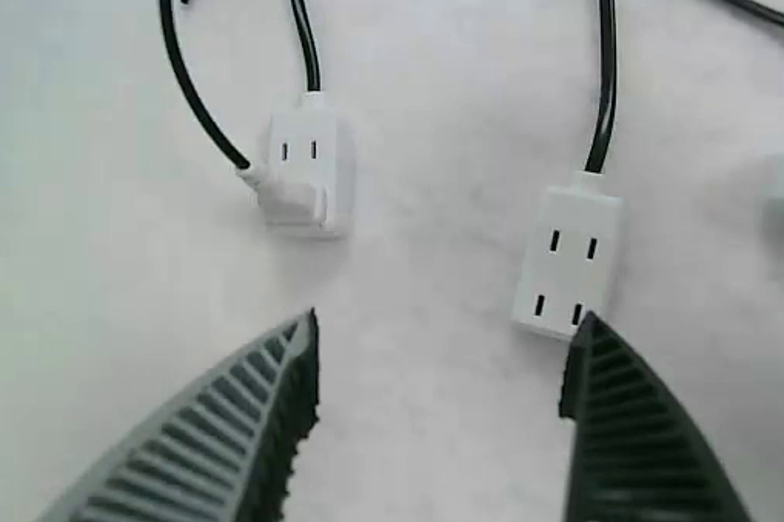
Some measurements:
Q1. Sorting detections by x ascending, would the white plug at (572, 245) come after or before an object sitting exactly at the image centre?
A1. after

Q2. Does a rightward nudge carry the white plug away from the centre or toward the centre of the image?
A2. away from the centre

